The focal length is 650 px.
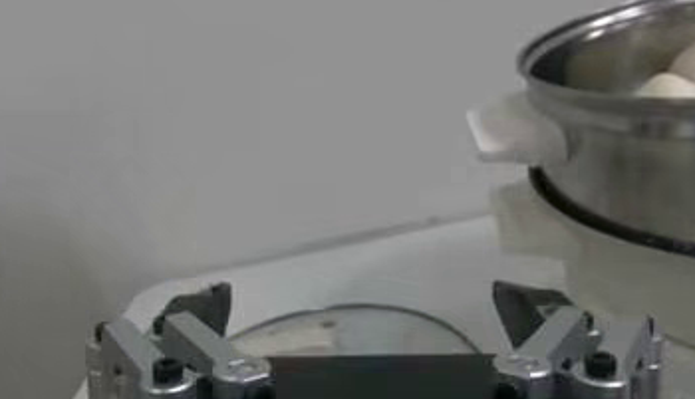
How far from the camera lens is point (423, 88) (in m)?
0.674

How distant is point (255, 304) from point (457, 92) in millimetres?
298

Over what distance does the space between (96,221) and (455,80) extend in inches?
16.78

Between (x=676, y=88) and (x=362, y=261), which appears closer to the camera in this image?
(x=676, y=88)

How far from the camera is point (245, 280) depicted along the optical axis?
69.9 centimetres

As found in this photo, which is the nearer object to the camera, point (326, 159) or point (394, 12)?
point (394, 12)

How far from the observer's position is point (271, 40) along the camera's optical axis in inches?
25.72

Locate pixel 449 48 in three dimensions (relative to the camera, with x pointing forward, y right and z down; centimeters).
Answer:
(65.7, 10.4, -15.4)

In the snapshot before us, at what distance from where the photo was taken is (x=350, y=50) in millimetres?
657

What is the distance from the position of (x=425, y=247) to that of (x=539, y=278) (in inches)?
5.29

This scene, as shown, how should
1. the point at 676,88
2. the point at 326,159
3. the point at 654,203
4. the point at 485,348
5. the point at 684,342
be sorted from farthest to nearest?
the point at 326,159 > the point at 485,348 > the point at 676,88 > the point at 684,342 > the point at 654,203

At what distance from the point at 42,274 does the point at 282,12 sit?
417 mm

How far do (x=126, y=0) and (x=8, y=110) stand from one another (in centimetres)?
18.0

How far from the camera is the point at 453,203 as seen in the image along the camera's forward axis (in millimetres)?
722

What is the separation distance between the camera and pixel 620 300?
0.351 m

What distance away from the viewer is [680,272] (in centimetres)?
30.6

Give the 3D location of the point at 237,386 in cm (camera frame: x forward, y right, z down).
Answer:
(16.9, -2.8, 4.7)

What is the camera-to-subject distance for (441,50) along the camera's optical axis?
2.158 feet

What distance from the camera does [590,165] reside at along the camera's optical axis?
32.7cm

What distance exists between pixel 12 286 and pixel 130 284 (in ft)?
0.462

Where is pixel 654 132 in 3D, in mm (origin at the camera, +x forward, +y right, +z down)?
(282, 132, -29)

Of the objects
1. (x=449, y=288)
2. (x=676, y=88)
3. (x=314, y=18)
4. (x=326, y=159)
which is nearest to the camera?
(x=676, y=88)

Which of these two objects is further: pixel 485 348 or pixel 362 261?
pixel 362 261
